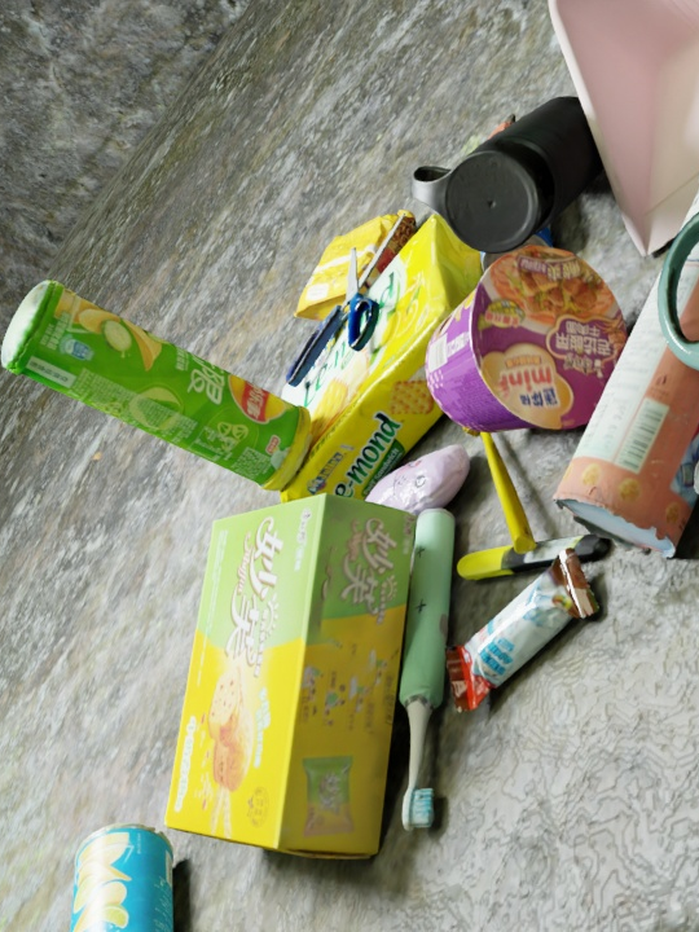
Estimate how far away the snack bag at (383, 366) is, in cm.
93.4
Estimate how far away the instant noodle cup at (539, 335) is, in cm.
74.8
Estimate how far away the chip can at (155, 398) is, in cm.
87.1
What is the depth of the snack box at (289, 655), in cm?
74.8
